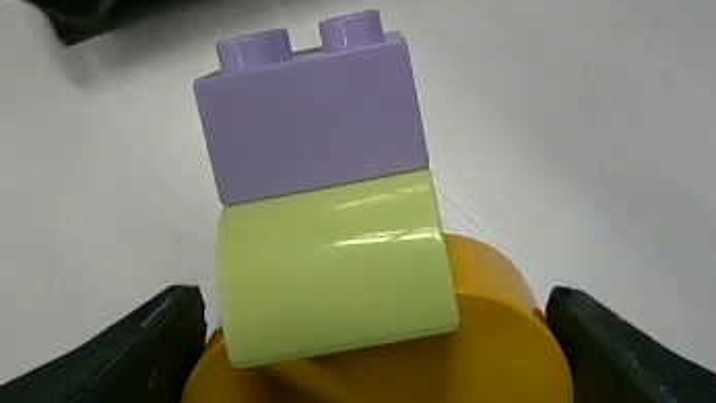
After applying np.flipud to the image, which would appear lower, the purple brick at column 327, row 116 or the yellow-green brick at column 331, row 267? the purple brick
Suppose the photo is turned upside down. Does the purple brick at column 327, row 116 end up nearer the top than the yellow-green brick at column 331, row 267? no
